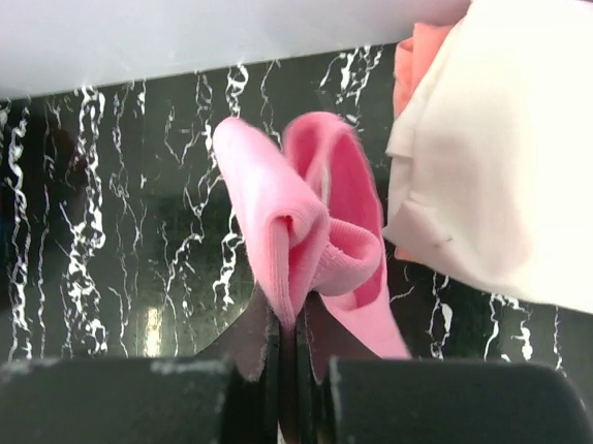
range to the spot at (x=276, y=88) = 46.1 centimetres
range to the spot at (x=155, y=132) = 50.4 centimetres
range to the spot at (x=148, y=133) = 50.7 centimetres
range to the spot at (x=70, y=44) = 42.6 centimetres
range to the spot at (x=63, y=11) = 36.4 centimetres
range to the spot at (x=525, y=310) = 37.4 centimetres
